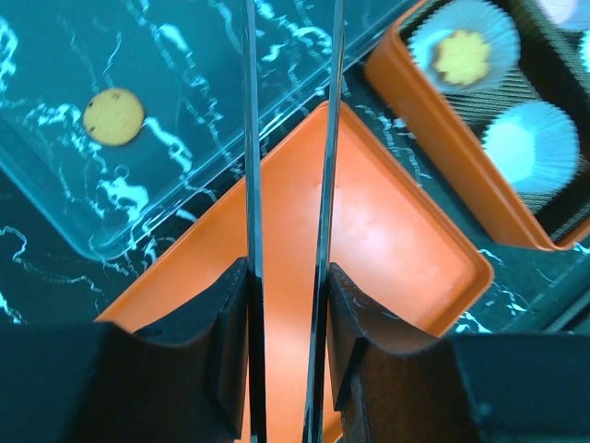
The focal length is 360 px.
(1) If this shot were printed on clear film and looked at from the back, would the white paper liner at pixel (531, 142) appear on the right or left of the chip cookie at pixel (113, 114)?
Solution: left
(2) To slip past the chip cookie without contact, should the gripper travel along the right or left part of the frame?
Solution: right
(3) To push the white paper liner out of the shot without it ever being centred, should the camera turn left or right?
Solution: left
